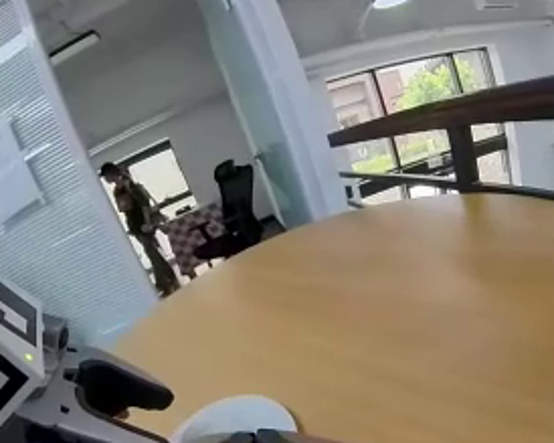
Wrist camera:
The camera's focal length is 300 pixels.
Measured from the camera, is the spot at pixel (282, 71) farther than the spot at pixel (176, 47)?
No
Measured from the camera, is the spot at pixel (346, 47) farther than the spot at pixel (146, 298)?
Yes
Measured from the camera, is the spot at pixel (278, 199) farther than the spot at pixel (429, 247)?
Yes
